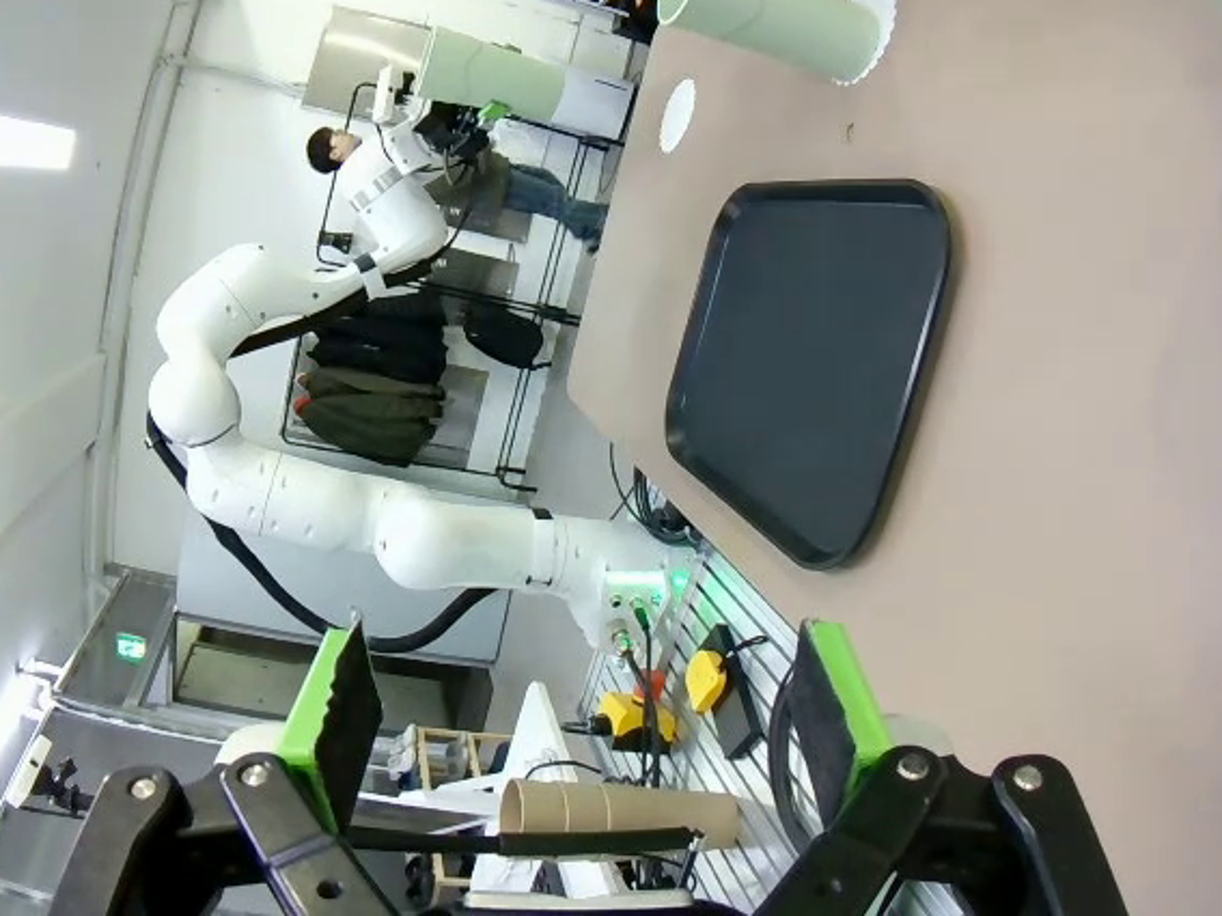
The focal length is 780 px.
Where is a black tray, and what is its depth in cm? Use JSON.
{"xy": [826, 274], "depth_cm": 55.3}
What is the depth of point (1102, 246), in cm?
31.6
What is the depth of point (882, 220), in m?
0.497
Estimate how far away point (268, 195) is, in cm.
402.3
